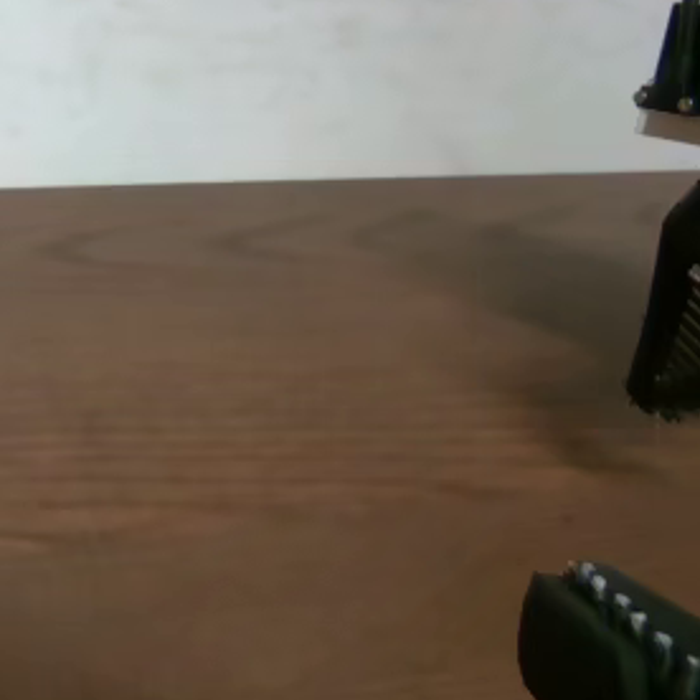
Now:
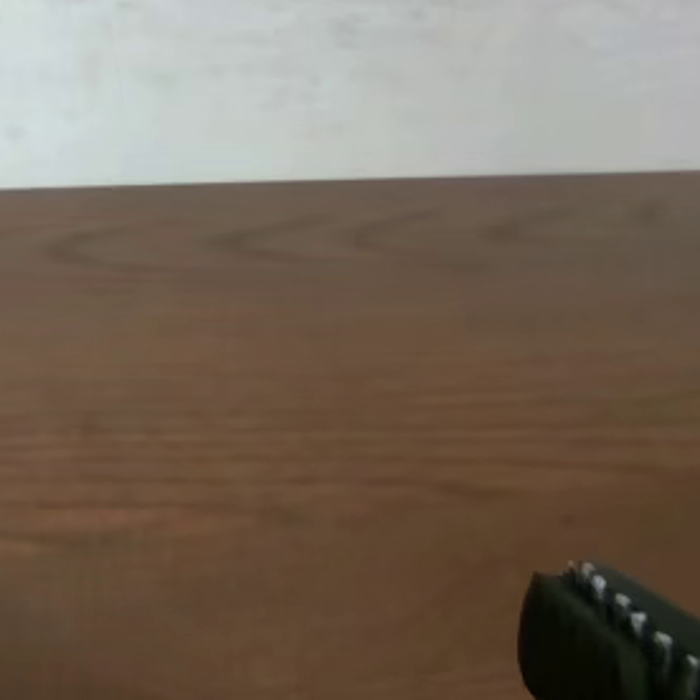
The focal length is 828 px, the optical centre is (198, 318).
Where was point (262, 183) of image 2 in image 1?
[261, 183]
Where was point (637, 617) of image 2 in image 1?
on the gripper
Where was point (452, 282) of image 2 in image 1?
[451, 282]
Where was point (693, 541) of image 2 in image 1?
[692, 540]
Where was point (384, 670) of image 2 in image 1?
[384, 669]
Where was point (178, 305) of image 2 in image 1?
[178, 305]
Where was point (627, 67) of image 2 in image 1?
[626, 67]
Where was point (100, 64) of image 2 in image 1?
[99, 64]
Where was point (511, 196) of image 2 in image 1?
[509, 196]
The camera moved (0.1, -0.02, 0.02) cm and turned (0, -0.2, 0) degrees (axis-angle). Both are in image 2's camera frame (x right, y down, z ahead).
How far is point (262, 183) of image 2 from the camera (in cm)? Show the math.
Match in image 1: (261, 183)
Lens distortion: small
Without the rotation = (261, 183) rotated by (0, 0.2, 0) degrees = (264, 183)
Parallax in x = 264 - 262 = 2 px, too small to triangulate
Depth by eye ≈ 63.6 cm
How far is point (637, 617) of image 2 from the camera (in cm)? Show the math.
Match in image 1: it moves with the camera, so can't triangulate
Depth by eye ≈ 7.9 cm
